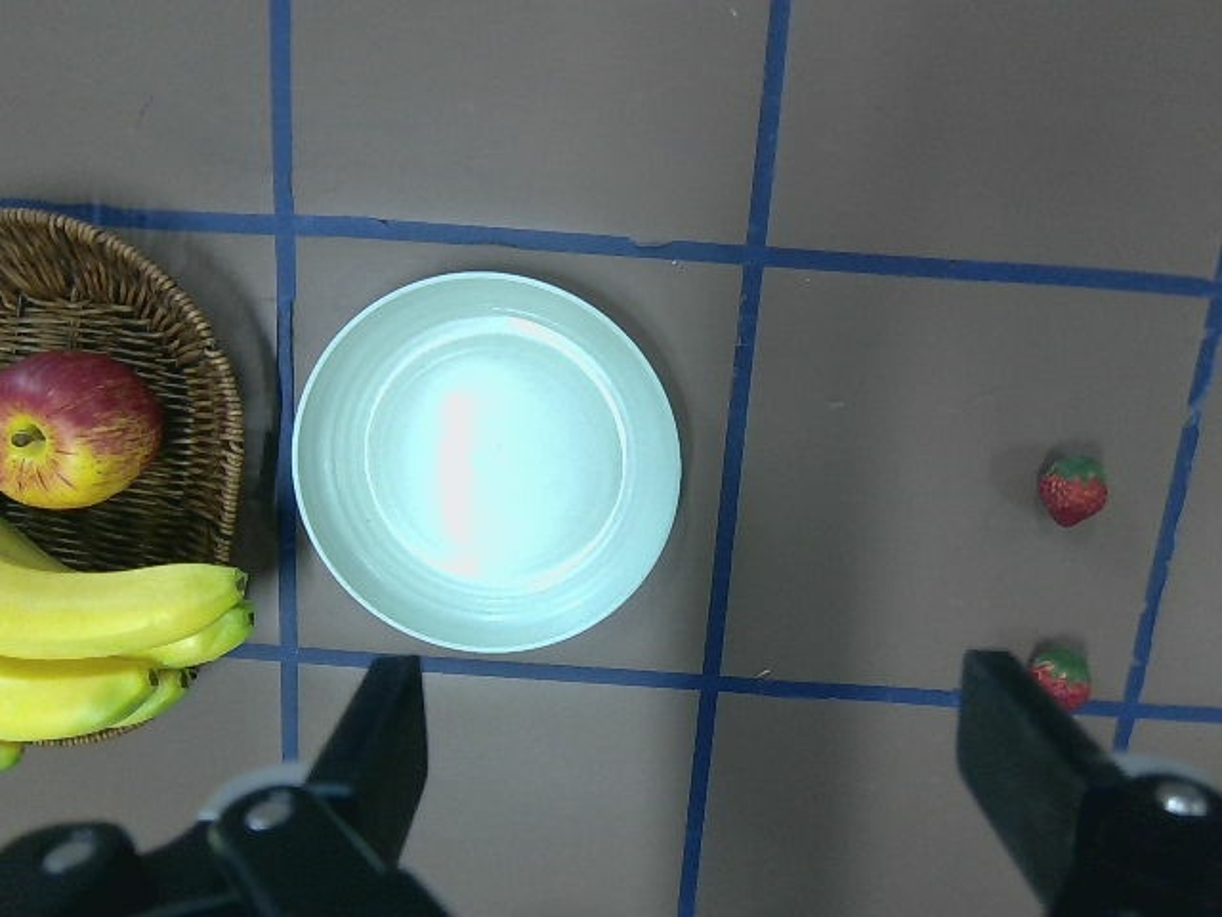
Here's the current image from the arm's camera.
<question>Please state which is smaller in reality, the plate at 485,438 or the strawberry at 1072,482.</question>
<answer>strawberry</answer>
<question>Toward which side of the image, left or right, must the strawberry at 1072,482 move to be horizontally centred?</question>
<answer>left</answer>
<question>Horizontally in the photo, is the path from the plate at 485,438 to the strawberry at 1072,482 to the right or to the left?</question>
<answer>right</answer>
